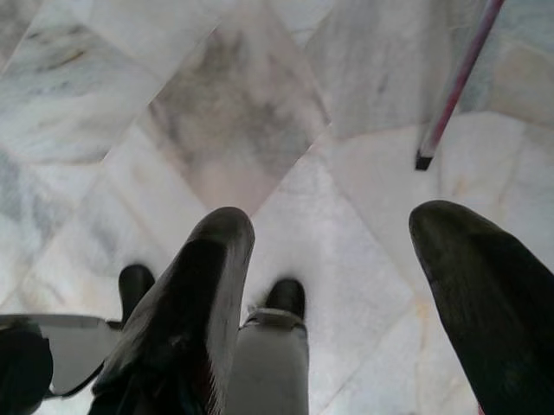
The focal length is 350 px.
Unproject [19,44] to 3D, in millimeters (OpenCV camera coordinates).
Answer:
(-554, -338, 750)

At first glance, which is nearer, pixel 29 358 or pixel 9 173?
pixel 29 358

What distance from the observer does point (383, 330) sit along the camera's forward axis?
0.619 metres

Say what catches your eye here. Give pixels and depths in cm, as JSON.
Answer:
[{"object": "thin stand leg", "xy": [455, 87], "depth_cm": 53.0}]

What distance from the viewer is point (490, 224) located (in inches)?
3.14

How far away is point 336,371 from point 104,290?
18.23 inches

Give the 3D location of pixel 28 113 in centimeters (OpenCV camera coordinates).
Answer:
(-52.2, -18.5, 73.0)

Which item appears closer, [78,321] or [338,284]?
[78,321]

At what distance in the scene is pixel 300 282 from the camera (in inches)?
25.18

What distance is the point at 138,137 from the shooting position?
696 mm

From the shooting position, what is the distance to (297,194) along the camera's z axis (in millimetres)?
654

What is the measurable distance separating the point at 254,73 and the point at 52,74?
1.422 ft

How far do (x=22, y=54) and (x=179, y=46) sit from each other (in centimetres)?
34.9

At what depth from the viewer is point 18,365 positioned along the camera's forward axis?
0.300 m

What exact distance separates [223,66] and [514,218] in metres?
0.610

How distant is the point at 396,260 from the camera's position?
2.052ft

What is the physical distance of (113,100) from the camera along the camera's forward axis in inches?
27.96

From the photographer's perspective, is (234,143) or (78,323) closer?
(78,323)
